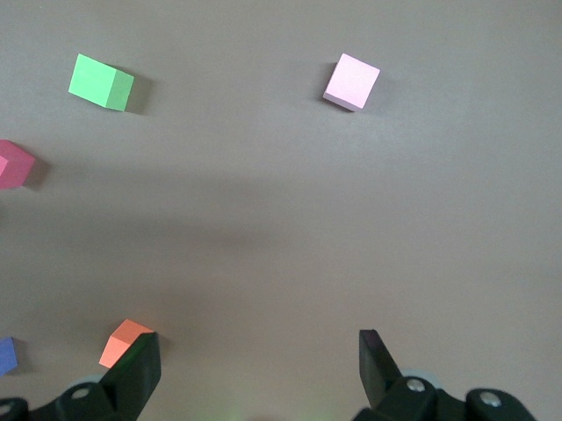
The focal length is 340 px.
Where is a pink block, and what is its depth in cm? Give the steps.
Location: (16, 162)
Endpoints: (17, 147), (17, 186)
Span in pixels = 186 − 147 = 39 px
Actual span ≈ 6.7 cm
Depth = focal length × actual span ÷ span in pixels = 340 × 6.7 ÷ 39 = 58.4 cm
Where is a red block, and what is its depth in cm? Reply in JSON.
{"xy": [127, 332], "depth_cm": 62.0}
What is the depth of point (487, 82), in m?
0.529
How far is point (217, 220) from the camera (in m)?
0.604
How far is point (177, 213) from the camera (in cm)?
60.5
